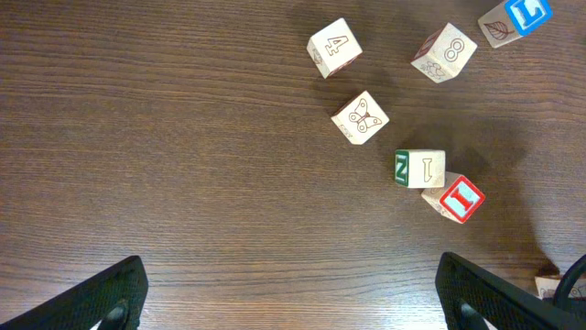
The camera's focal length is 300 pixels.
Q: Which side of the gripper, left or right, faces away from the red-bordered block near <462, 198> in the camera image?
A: Left.
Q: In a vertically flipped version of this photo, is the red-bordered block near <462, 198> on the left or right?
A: Right.
